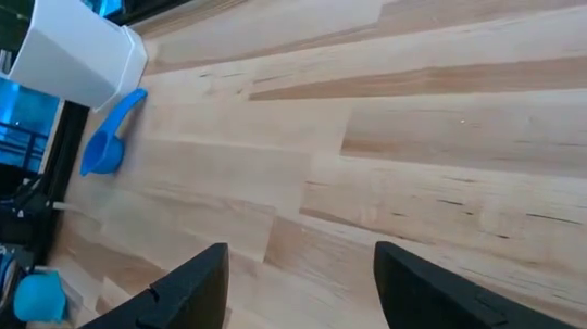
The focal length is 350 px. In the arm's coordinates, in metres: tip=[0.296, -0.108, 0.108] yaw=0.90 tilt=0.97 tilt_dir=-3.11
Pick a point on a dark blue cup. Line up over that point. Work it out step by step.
Dark blue cup: at (112, 133)
Spot straight below the gripper: (438, 282)
Error right in the image ≈ -0.367 m
Error up in the image ≈ 0.208 m
Image right, in the arm's axes = (cos(yaw), sin(yaw)) = (cos(0.90), sin(0.90)) = (0.622, 0.783)
Image up, in the arm's axes = (-sin(yaw), cos(yaw)) = (-0.783, 0.622)
Move = error right * image right + error up * image up = -0.367 * (0.622, 0.783) + 0.208 * (-0.783, 0.622) = (-0.391, -0.158) m
New position = tip + move = (0.296, -0.108) + (-0.391, -0.158) = (-0.095, -0.266) m
Distance to move = sqrt((-0.391)^2 + (-0.158)^2) = 0.422 m
Already lined up (within 0.02 m)? 0.422 >= 0.02, so no
